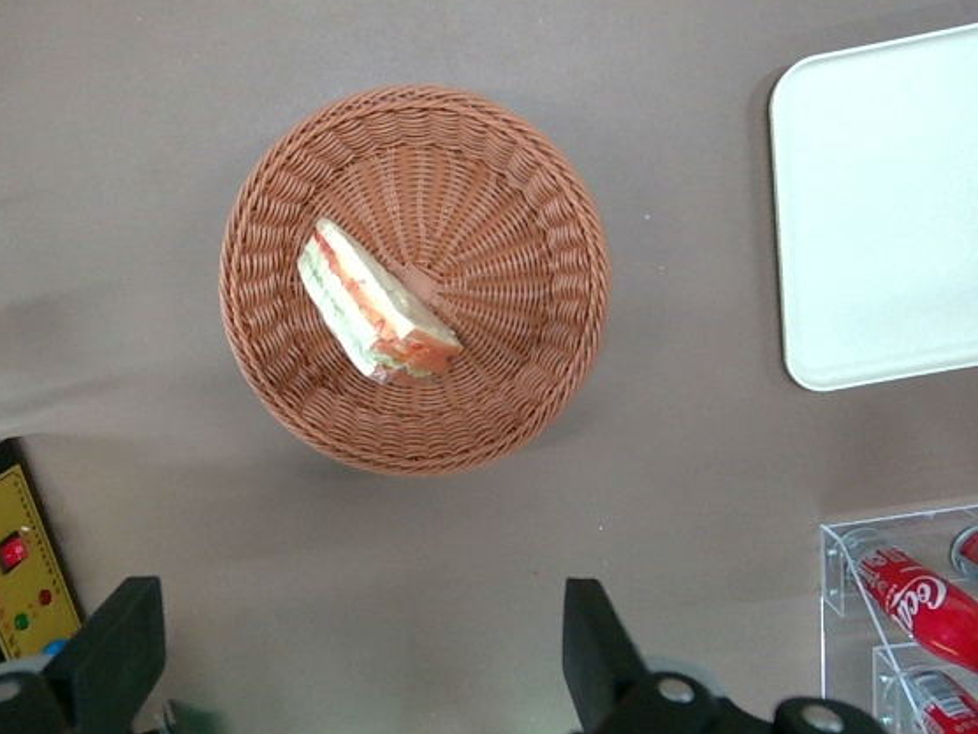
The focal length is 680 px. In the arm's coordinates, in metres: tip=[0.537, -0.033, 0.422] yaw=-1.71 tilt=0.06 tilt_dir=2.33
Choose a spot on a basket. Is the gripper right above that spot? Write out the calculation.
Basket: at (463, 201)
Going straight down, the gripper lands at: (416, 349)
Gap right in the picture ≈ 0.034 m
Gap up in the picture ≈ 0.101 m
Picture right, in the arm's axes = (cos(yaw), sin(yaw)) = (cos(-1.71), sin(-1.71)) = (-0.139, -0.990)
Picture up, in the arm's axes = (-sin(yaw), cos(yaw)) = (0.990, -0.139)
Move = gap right × picture right + gap up × picture up = 0.034 × (-0.139, -0.990) + 0.101 × (0.990, -0.139) = (0.095, -0.048) m
Goal = tip + move = (0.537, -0.033) + (0.095, -0.048) = (0.632, -0.081) m
Length of the move = √(0.095² + (-0.048)²) = 0.106 m
Lined up (within 0.02 m)? 0.106 ≥ 0.02, so no
